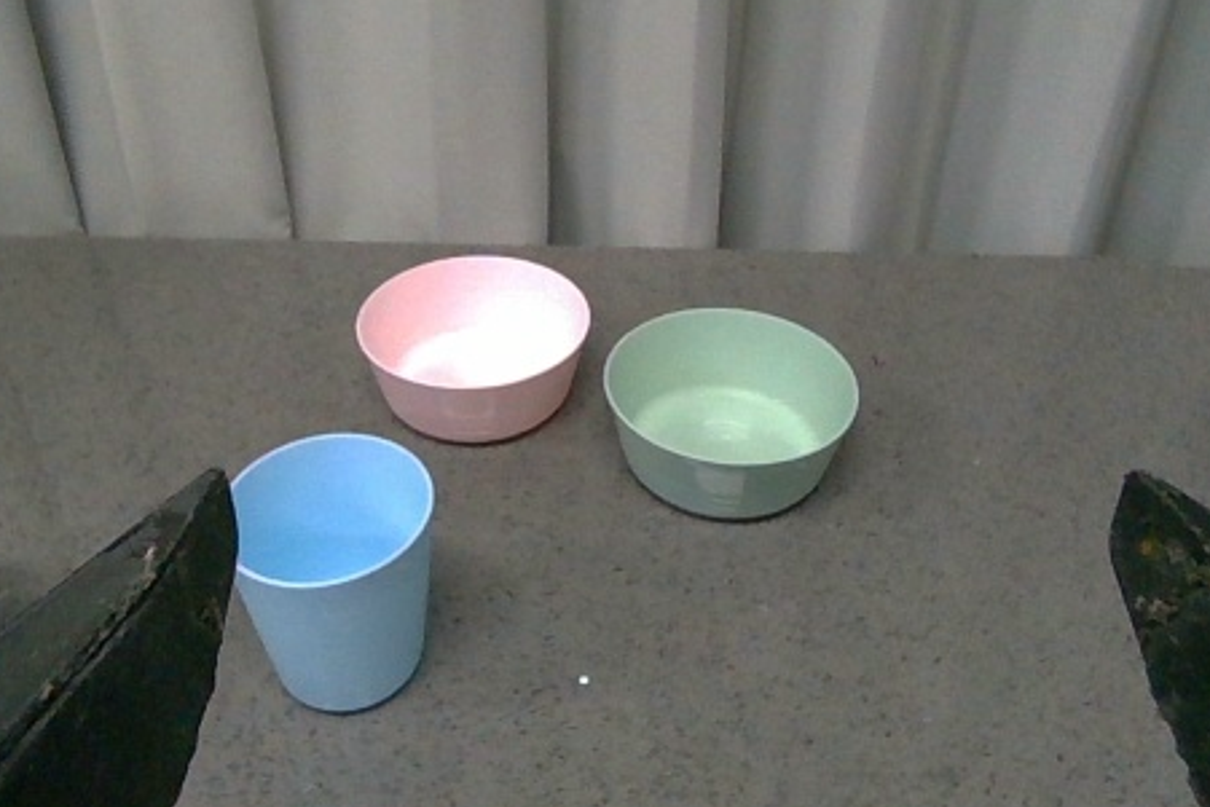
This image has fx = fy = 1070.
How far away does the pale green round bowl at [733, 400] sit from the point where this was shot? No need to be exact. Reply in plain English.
Close to 0.55 meters.
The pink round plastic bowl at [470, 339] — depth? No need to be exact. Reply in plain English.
The camera is 0.60 meters from the pink round plastic bowl at [470, 339].
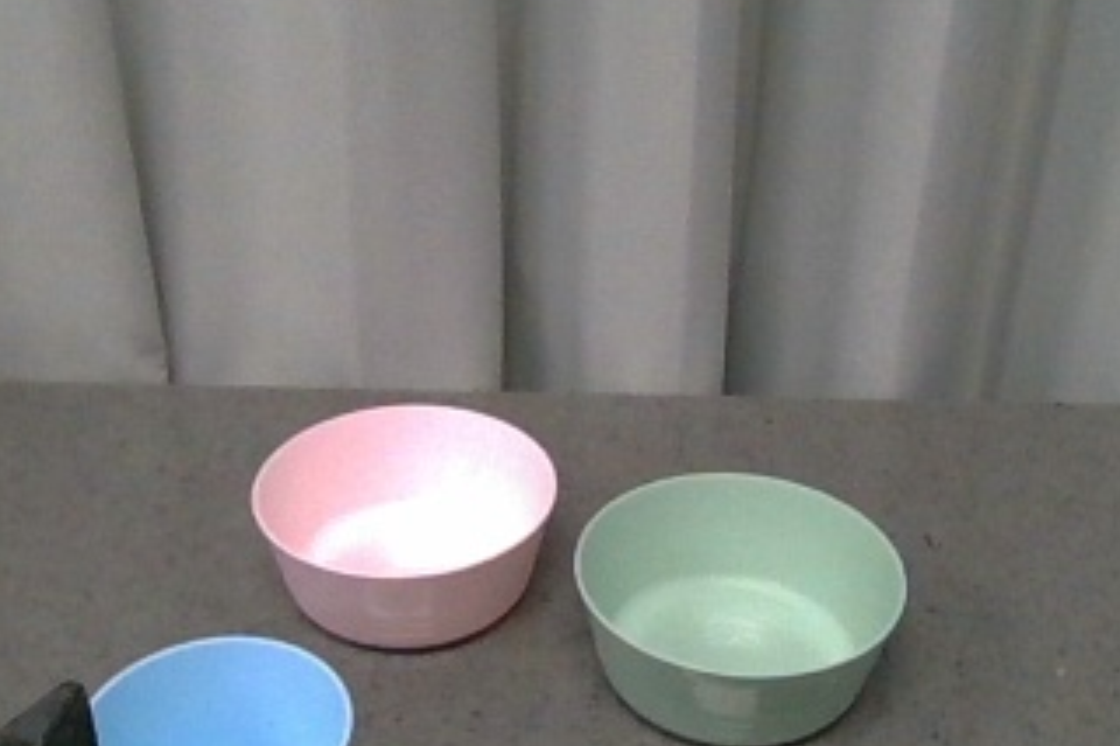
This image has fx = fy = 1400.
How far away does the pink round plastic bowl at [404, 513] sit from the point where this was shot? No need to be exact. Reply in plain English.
Close to 0.60 meters.
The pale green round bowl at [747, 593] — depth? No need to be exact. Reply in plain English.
The camera is 0.55 meters from the pale green round bowl at [747, 593].
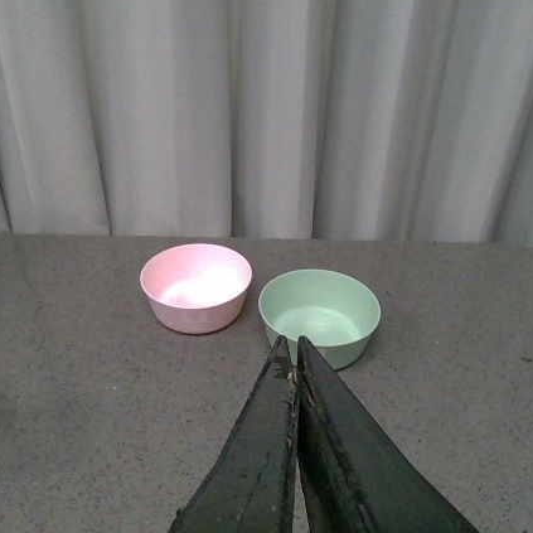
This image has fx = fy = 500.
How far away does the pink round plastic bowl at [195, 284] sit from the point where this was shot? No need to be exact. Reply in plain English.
Close to 0.59 meters.
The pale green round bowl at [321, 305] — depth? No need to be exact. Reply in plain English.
The camera is 0.55 meters from the pale green round bowl at [321, 305].
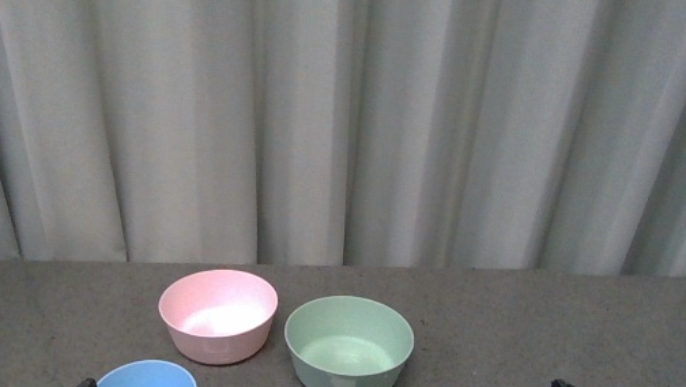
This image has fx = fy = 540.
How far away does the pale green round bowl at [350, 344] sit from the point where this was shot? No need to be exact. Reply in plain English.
Close to 0.55 meters.
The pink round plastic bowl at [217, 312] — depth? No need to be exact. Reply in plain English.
The camera is 0.60 meters from the pink round plastic bowl at [217, 312].
